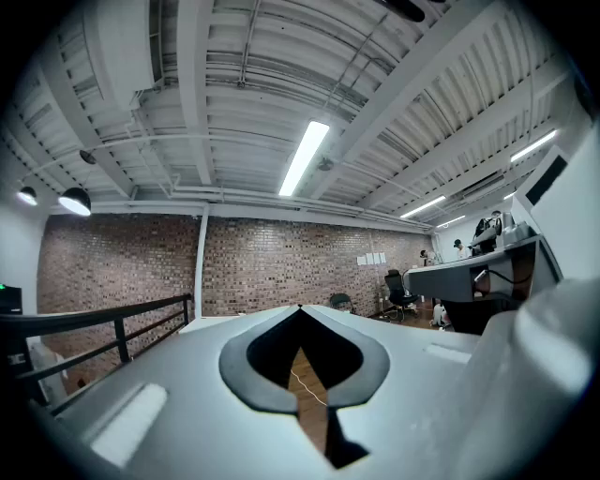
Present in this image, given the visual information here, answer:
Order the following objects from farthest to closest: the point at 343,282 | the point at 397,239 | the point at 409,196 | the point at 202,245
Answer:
the point at 397,239 → the point at 409,196 → the point at 343,282 → the point at 202,245

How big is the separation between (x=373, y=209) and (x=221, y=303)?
447.1 centimetres

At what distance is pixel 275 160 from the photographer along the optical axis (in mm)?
2066

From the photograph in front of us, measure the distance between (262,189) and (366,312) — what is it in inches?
143.39

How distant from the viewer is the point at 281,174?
7.941 ft

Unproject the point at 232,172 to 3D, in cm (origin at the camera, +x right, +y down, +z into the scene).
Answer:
(-116.1, -114.7, 217.8)

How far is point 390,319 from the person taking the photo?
8.673ft

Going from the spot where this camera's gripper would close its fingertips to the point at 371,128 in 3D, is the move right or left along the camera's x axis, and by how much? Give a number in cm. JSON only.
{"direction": "right", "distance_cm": 75.8}

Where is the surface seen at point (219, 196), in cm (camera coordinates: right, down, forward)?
(-135.7, -71.0, 215.1)

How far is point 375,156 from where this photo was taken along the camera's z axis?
2015 millimetres

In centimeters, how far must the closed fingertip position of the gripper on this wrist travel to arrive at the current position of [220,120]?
209.4

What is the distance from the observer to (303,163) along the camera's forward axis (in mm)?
1424

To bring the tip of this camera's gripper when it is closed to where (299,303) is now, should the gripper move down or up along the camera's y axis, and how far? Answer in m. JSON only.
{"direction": "down", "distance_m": 1.168}

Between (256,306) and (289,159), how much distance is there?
8.139ft

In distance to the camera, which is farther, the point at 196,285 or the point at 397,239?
the point at 397,239

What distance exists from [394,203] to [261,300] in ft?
14.34

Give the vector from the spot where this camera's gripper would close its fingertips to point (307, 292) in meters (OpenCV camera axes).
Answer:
(0.120, 0.987, 2.529)

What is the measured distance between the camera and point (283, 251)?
2.70 m

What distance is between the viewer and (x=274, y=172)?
7.712 feet

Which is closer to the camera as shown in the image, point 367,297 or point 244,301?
point 244,301

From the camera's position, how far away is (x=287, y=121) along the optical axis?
1.43m

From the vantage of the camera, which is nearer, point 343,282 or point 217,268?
point 217,268

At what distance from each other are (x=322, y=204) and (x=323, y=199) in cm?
55.0

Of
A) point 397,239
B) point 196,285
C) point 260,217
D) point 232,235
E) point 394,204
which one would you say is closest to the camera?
point 196,285

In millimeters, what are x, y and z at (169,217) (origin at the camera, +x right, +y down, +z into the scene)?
(-2397, -392, 2030)

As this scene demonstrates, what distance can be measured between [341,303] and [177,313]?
115.71 inches

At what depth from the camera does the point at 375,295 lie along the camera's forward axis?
3.24 metres
